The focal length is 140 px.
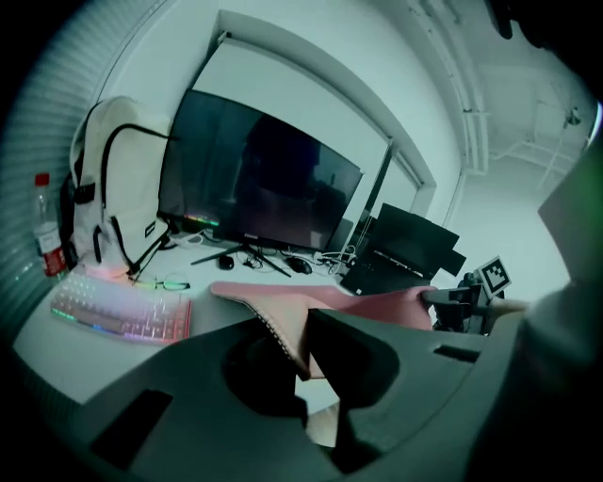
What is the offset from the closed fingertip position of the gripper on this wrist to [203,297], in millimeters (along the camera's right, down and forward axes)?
(-244, 85, 181)

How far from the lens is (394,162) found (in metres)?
1.049

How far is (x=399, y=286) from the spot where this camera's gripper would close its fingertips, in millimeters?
611

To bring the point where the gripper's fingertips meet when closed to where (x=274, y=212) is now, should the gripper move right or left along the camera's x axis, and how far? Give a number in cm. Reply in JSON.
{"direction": "left", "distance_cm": 9.3}

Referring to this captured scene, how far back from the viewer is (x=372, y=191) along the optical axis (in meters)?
1.081

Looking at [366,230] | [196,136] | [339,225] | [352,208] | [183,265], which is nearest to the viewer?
[196,136]

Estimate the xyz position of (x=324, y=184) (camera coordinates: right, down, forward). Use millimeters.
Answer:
(78, -190, 455)

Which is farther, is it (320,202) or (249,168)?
(320,202)

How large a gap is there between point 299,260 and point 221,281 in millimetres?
314

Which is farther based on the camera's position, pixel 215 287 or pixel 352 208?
pixel 352 208

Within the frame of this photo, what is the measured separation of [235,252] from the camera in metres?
0.513

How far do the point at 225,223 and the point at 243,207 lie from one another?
75 mm

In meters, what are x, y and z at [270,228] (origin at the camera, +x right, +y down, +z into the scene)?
(-0.101, -0.041, 0.467)

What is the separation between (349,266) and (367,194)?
2.037 ft

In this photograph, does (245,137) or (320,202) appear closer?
(245,137)

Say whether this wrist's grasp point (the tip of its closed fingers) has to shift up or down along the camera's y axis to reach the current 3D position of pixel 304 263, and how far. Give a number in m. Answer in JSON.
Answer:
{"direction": "down", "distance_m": 0.040}

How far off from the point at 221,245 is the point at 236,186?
0.263 m

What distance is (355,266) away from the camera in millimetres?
630

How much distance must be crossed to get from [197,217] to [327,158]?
0.441 meters

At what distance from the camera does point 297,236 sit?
51.8 centimetres

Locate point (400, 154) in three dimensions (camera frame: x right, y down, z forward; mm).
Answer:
(894, -773, 1014)

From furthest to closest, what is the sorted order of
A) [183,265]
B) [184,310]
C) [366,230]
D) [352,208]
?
1. [366,230]
2. [352,208]
3. [183,265]
4. [184,310]

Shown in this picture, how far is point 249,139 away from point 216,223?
259 millimetres

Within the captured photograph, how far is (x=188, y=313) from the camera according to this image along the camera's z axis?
0.724 ft

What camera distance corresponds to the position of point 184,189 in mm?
318

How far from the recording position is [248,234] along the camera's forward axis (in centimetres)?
45.1

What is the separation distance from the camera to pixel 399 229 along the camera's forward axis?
0.564m
